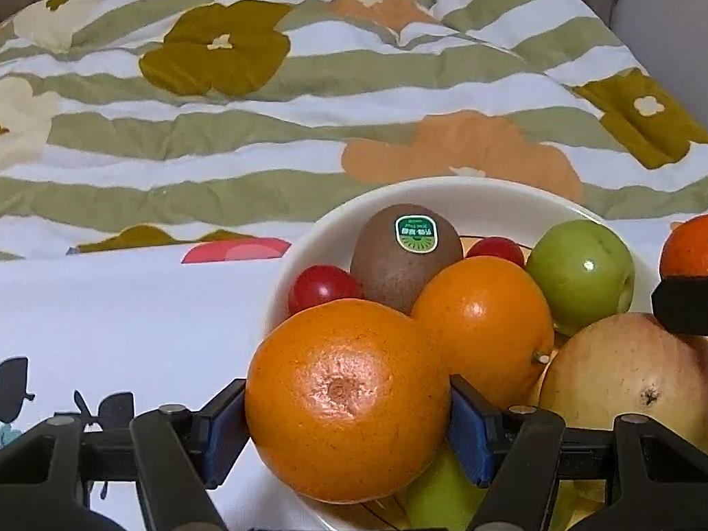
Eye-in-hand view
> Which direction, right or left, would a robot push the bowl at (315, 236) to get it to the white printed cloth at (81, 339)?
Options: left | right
left
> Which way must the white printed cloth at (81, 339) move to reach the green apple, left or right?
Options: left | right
right
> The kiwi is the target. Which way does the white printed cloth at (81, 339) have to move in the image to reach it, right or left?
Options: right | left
right
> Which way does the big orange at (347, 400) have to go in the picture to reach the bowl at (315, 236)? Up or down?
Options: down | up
up
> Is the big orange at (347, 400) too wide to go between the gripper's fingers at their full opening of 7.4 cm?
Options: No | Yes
No
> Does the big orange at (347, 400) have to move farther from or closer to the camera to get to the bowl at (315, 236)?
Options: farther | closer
farther
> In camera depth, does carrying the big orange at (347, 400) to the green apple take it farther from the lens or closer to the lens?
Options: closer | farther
farther
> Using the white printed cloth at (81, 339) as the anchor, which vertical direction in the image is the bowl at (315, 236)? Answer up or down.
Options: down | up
up
